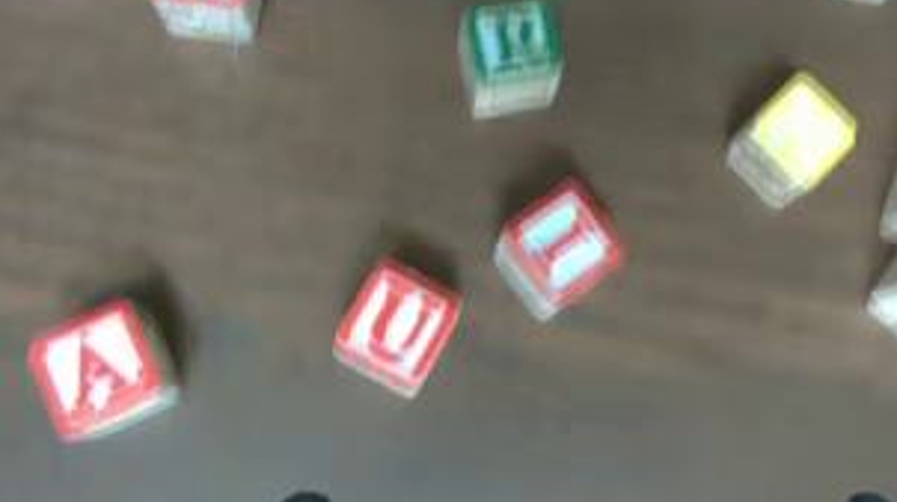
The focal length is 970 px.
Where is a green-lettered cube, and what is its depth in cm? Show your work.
Position in the image: (506, 34)
Opposite edges: (502, 5), (520, 110)
Size in the image = sqrt((520 - 502)^2 + (110 - 5)^2) = 107 px
Real size ≈ 3.9 cm
Distance = focal length * real size / size in the image = 970 * 3.9 / 107 = 35.4 cm
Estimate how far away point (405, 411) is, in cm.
32.6
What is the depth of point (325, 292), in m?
0.330
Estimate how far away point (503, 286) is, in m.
0.341
